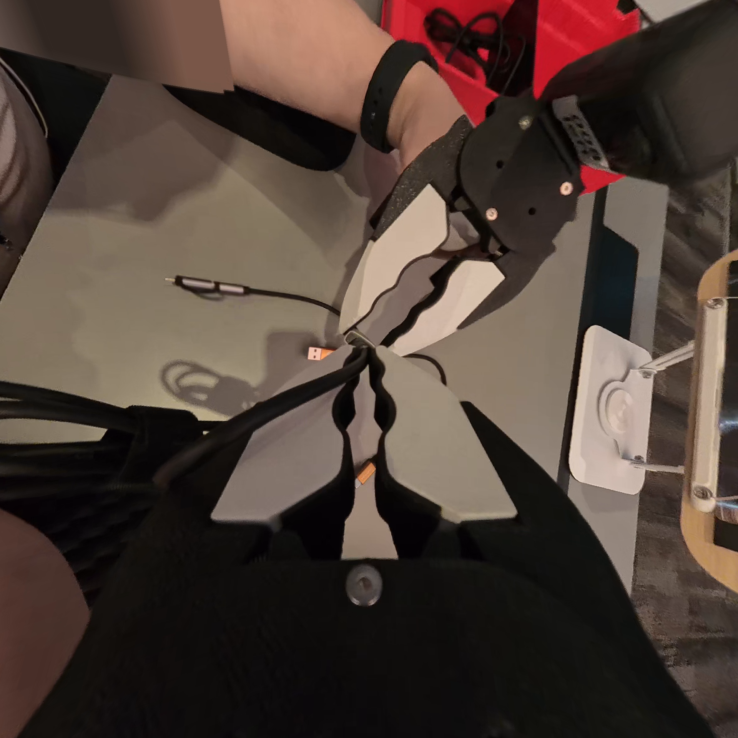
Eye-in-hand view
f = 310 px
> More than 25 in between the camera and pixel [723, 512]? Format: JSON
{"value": false}
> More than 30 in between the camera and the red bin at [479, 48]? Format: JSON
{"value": false}
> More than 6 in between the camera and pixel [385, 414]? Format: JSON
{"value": false}
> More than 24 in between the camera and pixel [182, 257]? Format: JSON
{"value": false}
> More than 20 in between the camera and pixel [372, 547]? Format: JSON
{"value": false}
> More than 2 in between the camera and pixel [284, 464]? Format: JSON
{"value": true}
